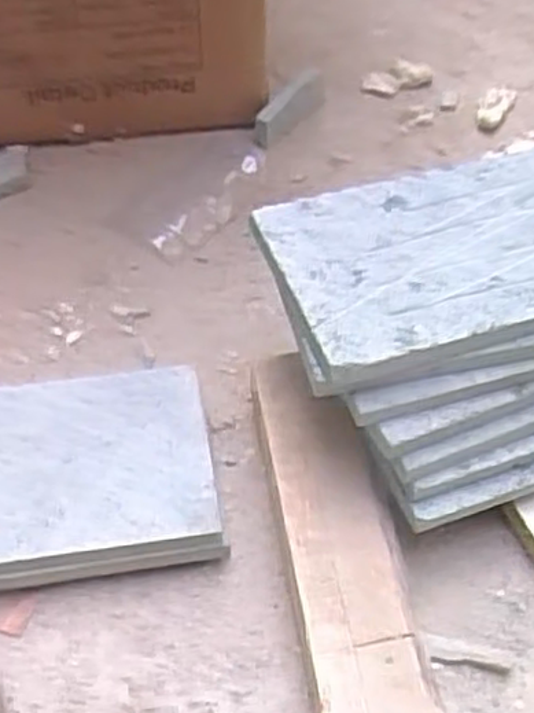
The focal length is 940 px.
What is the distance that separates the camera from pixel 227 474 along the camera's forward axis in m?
0.49

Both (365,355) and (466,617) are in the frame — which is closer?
(365,355)

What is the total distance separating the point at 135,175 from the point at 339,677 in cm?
35.9

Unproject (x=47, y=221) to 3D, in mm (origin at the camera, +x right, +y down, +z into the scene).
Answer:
(-135, -81, 594)

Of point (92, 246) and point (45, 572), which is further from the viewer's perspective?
point (92, 246)

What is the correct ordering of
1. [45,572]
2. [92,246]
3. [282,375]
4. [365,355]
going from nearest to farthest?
1. [365,355]
2. [45,572]
3. [282,375]
4. [92,246]

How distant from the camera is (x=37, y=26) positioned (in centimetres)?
56.3

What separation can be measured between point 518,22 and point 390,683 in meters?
0.52

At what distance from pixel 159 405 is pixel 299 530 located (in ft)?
0.33

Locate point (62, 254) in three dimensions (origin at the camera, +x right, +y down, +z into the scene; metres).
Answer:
(-0.123, -0.060, 0.581)

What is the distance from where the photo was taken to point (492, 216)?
17.45 inches

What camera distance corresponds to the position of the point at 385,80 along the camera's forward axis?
2.217ft

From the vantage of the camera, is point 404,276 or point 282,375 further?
point 282,375

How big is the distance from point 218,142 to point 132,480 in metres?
0.28

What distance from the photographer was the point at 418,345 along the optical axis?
1.283ft

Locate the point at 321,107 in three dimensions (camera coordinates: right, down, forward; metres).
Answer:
(0.037, -0.165, 0.655)

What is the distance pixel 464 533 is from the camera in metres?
0.46

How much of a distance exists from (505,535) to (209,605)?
0.15 meters

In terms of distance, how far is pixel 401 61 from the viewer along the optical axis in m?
0.68

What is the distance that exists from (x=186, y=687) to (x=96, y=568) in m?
0.07

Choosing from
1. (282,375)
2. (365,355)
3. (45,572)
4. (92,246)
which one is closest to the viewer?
(365,355)

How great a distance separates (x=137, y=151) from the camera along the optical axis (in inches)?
24.85

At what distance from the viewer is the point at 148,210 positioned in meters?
0.59
